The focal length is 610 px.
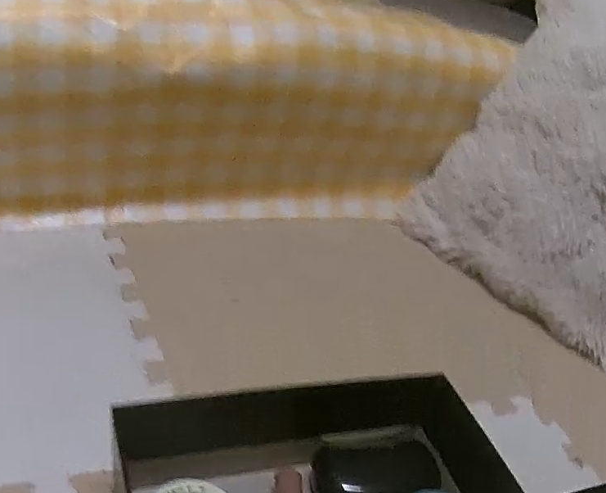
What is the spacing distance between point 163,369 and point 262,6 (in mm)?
322

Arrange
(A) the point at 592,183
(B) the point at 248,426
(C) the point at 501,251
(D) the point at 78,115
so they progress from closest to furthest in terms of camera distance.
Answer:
(B) the point at 248,426, (D) the point at 78,115, (A) the point at 592,183, (C) the point at 501,251

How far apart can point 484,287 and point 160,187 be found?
335mm

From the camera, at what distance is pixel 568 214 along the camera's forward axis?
0.537 m

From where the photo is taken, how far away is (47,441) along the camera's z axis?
330 mm

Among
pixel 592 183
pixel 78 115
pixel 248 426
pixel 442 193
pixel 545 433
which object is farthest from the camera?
pixel 442 193

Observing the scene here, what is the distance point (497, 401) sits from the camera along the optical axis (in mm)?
458

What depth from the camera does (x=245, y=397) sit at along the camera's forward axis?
1.012 feet

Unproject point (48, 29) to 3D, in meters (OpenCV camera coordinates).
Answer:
(-0.186, -0.179, 0.425)

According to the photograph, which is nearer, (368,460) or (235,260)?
(368,460)

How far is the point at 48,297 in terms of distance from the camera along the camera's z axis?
1.481 ft

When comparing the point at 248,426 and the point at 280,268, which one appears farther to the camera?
the point at 280,268

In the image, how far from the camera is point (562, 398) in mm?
482

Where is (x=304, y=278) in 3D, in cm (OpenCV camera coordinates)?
(0.1, 2.8, 54.8)

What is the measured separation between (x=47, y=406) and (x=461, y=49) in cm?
51.0

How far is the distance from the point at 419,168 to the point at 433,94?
0.097m

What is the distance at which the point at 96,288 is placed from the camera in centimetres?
47.3

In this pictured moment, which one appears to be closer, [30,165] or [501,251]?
[30,165]

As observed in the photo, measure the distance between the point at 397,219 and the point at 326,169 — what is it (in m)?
0.110

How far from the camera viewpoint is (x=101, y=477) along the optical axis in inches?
12.51

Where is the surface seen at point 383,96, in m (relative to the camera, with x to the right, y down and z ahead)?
(0.078, -0.149, 0.582)

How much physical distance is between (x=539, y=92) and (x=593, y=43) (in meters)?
0.080

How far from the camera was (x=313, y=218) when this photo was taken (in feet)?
2.142
